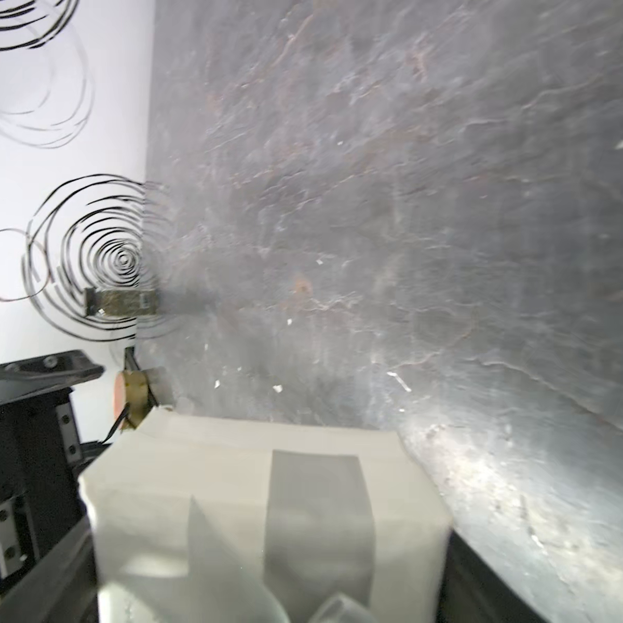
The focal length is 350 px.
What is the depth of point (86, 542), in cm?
7.3
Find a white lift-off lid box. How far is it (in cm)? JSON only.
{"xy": [328, 513], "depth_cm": 6.6}
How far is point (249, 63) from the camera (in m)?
0.32
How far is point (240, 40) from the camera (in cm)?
32.9
